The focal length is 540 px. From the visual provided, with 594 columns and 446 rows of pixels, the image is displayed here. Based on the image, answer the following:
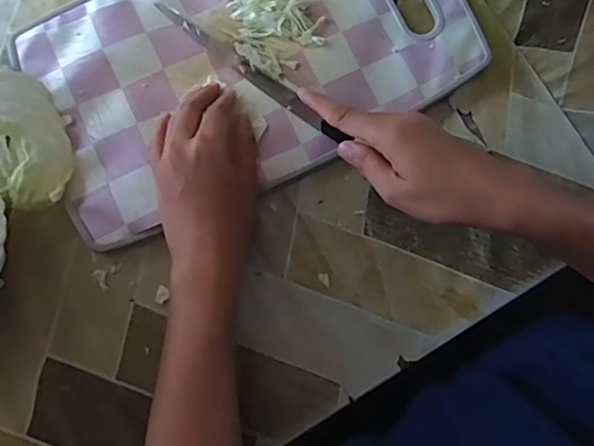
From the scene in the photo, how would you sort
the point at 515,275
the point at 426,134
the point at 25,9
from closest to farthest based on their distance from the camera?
the point at 426,134
the point at 515,275
the point at 25,9

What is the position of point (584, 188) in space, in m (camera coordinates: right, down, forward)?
(0.234, -0.028, 0.411)

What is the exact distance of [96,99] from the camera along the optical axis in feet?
1.459

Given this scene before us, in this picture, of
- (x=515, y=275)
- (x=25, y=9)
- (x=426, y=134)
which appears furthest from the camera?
(x=25, y=9)

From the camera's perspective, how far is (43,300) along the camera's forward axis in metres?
0.433

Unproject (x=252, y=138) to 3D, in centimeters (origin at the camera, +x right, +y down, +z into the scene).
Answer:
(-3.3, -6.6, 41.8)

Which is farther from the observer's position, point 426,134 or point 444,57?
point 444,57

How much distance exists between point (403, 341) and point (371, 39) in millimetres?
244

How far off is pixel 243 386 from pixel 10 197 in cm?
21.5

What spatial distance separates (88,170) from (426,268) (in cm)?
26.9

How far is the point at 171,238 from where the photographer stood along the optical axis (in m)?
0.389

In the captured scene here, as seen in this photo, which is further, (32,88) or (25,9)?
(25,9)

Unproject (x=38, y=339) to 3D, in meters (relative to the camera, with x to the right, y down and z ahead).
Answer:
(-0.183, 0.081, 0.432)

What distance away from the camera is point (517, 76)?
0.429 meters

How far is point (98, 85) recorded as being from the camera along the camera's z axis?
0.446 meters

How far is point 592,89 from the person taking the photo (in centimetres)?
42.0

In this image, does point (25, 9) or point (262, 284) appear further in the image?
point (25, 9)

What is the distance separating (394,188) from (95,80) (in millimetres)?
263

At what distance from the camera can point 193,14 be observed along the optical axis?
0.451m

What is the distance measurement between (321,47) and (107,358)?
28.5 cm

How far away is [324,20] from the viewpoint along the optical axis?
1.425 ft

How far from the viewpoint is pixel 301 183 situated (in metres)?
0.433

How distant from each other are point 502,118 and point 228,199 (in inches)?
9.17
